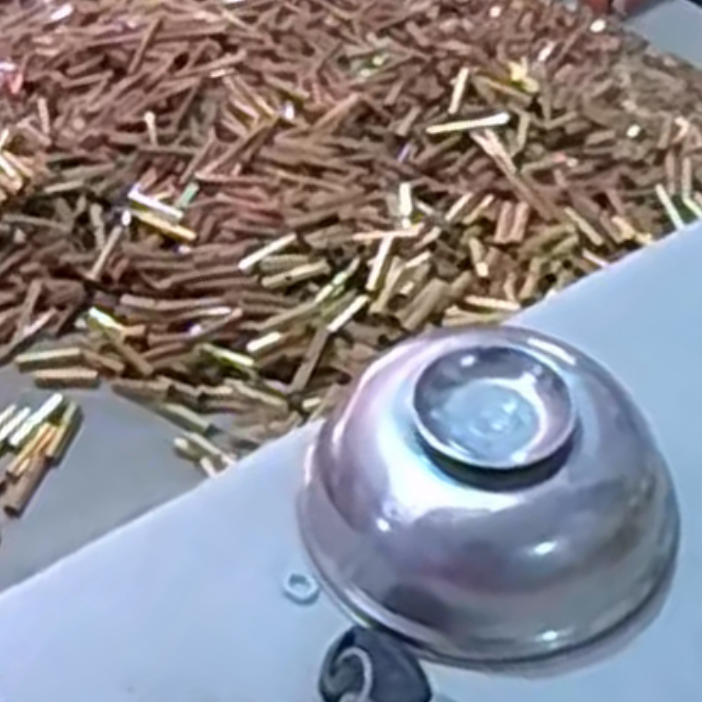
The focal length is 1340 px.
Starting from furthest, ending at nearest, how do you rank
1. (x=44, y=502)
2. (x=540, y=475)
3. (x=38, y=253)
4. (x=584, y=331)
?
1. (x=38, y=253)
2. (x=44, y=502)
3. (x=584, y=331)
4. (x=540, y=475)

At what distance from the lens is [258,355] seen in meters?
0.85

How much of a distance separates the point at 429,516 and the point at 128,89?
0.60 meters

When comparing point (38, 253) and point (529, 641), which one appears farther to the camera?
point (38, 253)

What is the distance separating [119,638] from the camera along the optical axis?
1.612ft

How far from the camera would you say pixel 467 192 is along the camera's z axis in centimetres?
93.9

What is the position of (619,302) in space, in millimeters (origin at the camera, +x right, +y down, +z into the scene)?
(118, -22, 601)

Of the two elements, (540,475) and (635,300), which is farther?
(635,300)

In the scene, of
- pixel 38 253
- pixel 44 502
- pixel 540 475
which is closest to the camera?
pixel 540 475

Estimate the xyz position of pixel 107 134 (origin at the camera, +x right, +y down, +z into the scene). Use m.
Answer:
(-0.182, -0.161, 0.987)

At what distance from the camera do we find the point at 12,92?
1055mm

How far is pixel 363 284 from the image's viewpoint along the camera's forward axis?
2.770 feet

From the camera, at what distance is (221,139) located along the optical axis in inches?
37.77

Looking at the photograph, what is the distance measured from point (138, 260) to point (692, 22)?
558mm

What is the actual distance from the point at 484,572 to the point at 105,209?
20.13 inches

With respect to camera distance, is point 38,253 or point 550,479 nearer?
point 550,479

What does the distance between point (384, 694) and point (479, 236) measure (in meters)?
0.46

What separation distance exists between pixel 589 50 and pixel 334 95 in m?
0.24

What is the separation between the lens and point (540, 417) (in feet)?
1.63

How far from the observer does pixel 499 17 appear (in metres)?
1.15

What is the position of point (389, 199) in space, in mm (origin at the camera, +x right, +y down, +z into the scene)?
(26, -104, 915)

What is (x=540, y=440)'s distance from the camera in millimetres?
491

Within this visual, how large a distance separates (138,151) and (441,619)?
56.0 cm
